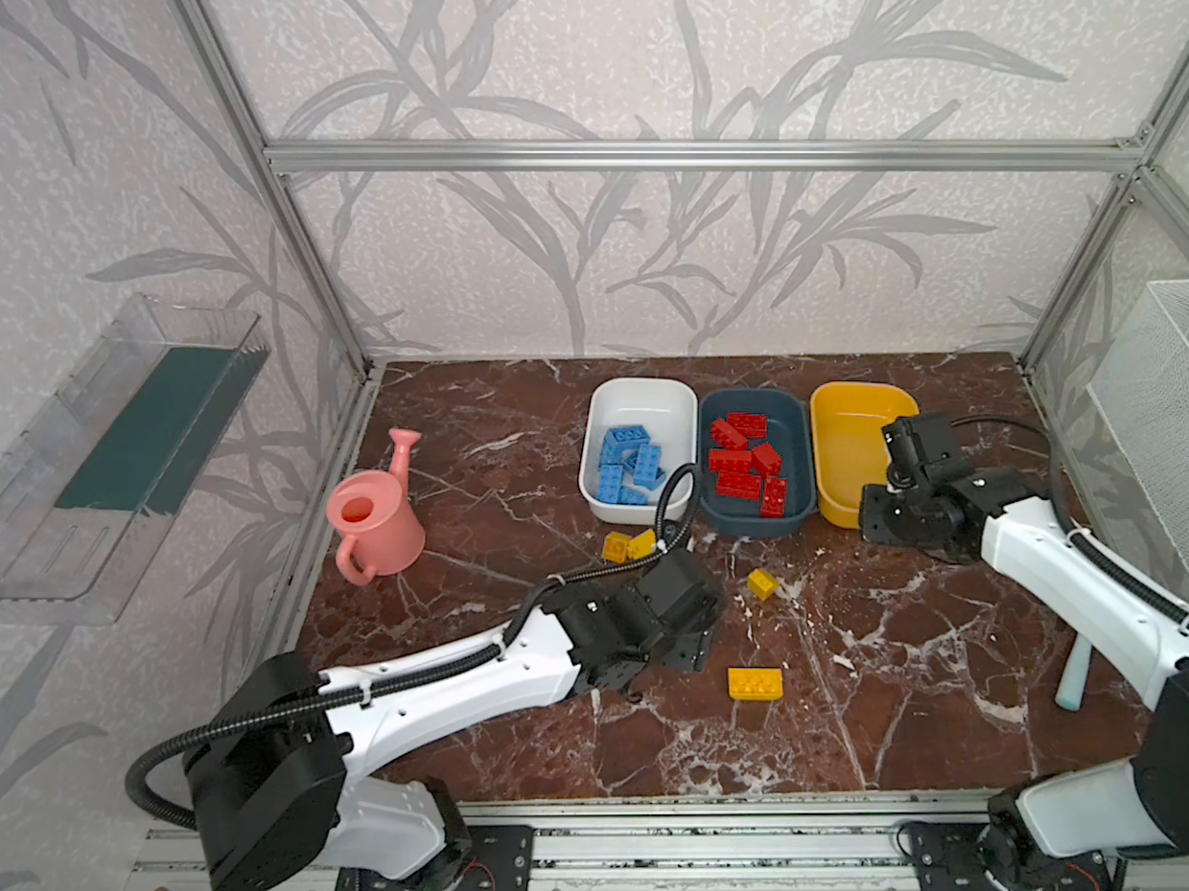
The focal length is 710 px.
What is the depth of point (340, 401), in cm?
122.3
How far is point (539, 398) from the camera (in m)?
1.193
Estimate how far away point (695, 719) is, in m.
0.847
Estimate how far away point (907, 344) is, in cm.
126.2
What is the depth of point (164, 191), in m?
0.803
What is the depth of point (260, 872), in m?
0.422
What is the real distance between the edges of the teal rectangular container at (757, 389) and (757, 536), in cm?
22.9
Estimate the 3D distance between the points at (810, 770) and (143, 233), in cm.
95.7
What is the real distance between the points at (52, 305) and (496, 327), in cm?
62.9
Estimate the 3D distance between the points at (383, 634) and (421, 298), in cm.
54.3
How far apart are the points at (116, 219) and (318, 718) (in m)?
0.612
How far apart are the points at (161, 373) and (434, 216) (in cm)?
43.0
